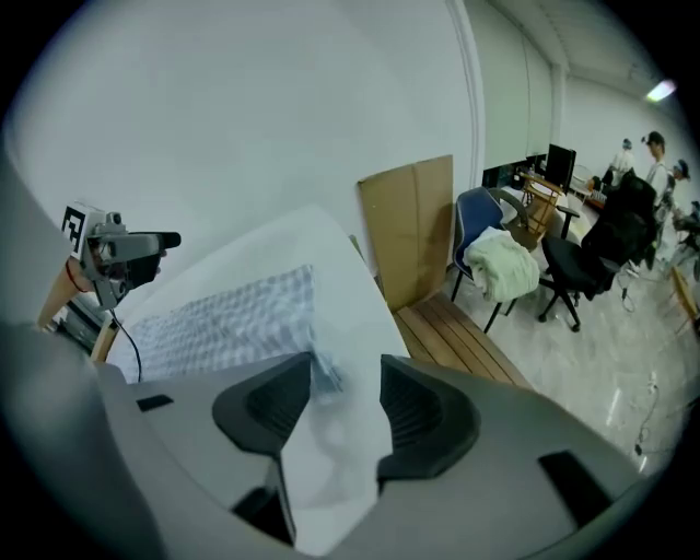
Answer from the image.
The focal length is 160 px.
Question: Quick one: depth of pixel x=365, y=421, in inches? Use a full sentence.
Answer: In this image, the depth of pixel x=365, y=421 is roughly 3.7 inches.

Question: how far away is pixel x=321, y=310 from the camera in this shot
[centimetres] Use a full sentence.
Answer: Pixel x=321, y=310 has a depth from the camera of 16.5 centimetres.

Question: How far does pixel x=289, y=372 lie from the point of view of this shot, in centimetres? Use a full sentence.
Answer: From the viewpoint of this photo, pixel x=289, y=372 is 7.1 centimetres away.

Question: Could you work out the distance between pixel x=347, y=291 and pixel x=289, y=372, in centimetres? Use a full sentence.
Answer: A straight line from pixel x=347, y=291 to pixel x=289, y=372 would be 12.0 centimetres long.

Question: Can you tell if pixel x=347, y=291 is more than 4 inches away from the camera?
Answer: yes

